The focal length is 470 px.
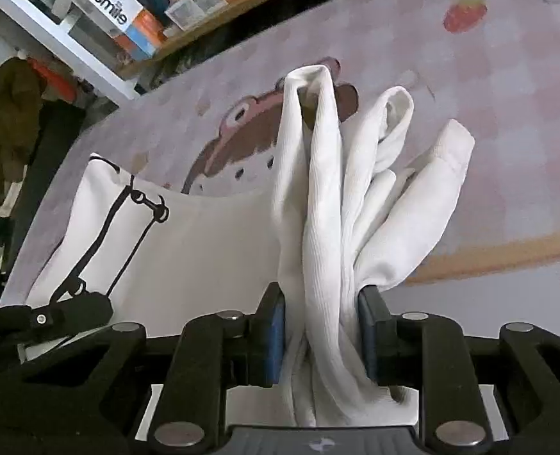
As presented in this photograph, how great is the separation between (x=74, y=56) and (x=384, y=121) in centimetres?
66.0

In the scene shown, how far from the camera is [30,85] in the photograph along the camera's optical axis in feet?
2.424

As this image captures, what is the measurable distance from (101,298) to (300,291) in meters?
0.159

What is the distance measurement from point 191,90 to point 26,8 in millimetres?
310

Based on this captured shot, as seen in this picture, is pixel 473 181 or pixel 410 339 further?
pixel 473 181

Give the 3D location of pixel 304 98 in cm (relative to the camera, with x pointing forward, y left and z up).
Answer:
(14.6, -0.7, 4.0)

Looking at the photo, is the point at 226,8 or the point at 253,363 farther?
the point at 226,8

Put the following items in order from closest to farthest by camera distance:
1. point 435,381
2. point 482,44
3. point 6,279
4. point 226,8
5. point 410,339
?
point 435,381 < point 410,339 < point 482,44 < point 226,8 < point 6,279

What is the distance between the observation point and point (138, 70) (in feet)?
2.263

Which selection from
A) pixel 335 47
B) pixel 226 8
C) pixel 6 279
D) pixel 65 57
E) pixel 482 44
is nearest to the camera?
pixel 482 44

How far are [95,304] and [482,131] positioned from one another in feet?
0.786

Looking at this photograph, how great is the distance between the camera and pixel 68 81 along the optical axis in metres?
0.801

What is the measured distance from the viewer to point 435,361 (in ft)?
0.248

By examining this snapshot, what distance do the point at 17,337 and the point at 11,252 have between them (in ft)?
2.173

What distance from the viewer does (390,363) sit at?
0.090m

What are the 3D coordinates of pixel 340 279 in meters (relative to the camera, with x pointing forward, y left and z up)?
(0.122, -0.015, -0.013)

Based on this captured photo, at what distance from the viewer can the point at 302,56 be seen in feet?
1.445

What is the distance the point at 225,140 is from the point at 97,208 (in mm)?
206

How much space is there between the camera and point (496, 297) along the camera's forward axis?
0.684 feet

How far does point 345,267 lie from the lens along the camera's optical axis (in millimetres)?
127

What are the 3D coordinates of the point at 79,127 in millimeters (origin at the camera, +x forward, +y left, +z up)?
(871, 400, 189)

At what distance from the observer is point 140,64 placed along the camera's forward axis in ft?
2.202

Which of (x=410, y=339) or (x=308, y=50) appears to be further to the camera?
(x=308, y=50)
